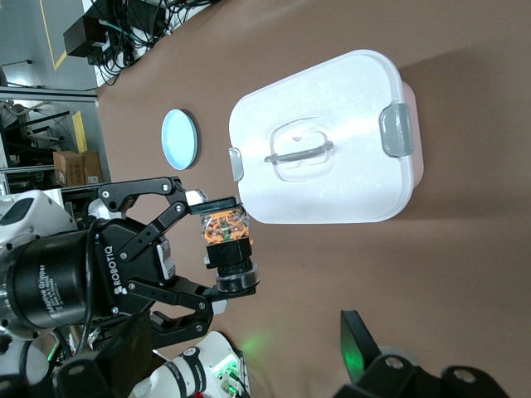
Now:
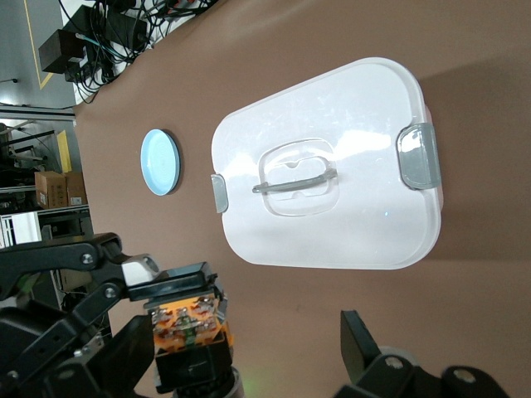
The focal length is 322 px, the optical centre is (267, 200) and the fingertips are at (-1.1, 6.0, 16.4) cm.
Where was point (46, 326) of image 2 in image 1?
[141, 229]
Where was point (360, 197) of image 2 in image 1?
[351, 164]
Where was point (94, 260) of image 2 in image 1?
[170, 189]
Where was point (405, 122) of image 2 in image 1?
[386, 103]
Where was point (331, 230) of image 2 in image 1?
[328, 191]
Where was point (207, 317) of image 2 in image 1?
[238, 222]
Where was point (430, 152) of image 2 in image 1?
[404, 126]
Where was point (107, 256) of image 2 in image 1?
[176, 187]
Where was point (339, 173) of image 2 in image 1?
[335, 145]
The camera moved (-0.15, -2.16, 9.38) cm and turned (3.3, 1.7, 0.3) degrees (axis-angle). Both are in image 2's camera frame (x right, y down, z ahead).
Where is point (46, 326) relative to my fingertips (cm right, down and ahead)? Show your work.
In image 1: (141, 229)
Lens distortion: small
Corrected for the turn = (141, 229) rotated by (-3.3, -1.7, -0.3) degrees = (129, 249)
Disparity in x = 129 - 46 = 83 px
Pixels from centre = 129 - 267 = -138 px
Depth = (focal length * move right - pixels from centre * move ahead) / disparity = (322 * (-0.15) - (-138) * 9.38) / 83 = (-48.3 - (-1294.44)) / 83 = 1246.14 / 83 = 15.0 cm
Right of the camera = (x - centre x) * depth / focal length = (46 - 267) * 15.0 / 322 = -10.3 cm
Down from the camera = (y - centre y) * depth / focal length = (326 - 200) * 15.0 / 322 = 5.9 cm
Offset = (right, down, depth) - fingertips = (-10.3, 5.9, 15.0) - (-1.1, 6.0, 16.4) = (-9.2, -0.1, -1.4) cm
Between the fingers? no
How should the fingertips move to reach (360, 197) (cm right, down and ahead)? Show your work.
In image 1: (351, 164)
Lens distortion: small
Corrected for the turn = (351, 164) rotated by (-3.3, -1.7, -0.3) degrees = (340, 182)
Disparity in x = 340 - 360 = -20 px
Pixels from centre = 340 - 267 = 73 px
Depth = (focal length * move right - pixels from centre * move ahead) / disparity = (322 * (-0.15) - 73 * 9.38) / (-20) = (-48.3 - 684.74) / (-20) = -733.04 / (-20) = 36.7 cm
Right of the camera = (x - centre x) * depth / focal length = (360 - 267) * 36.7 / 322 = 10.6 cm
Down from the camera = (y - centre y) * depth / focal length = (197 - 200) * 36.7 / 322 = -0.3 cm
Offset = (right, down, depth) - fingertips = (10.6, -0.3, 36.7) - (-1.1, 6.0, 16.4) = (11.7, -6.3, 20.3) cm
Between the fingers? no
